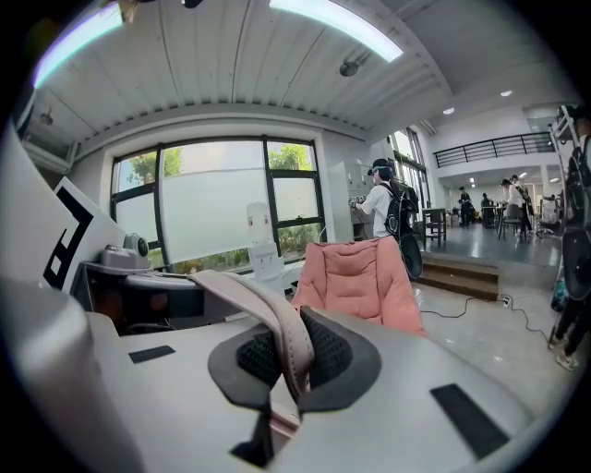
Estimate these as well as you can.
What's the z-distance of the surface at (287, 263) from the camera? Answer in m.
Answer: approx. 2.427 m
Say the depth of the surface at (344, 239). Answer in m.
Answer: approx. 2.162 m
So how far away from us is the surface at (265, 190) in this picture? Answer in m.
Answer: approx. 2.223 m
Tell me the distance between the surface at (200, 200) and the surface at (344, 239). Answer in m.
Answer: approx. 2.321 m
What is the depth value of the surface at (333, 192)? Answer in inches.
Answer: approx. 87.5 in
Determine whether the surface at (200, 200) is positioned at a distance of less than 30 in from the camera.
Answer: no
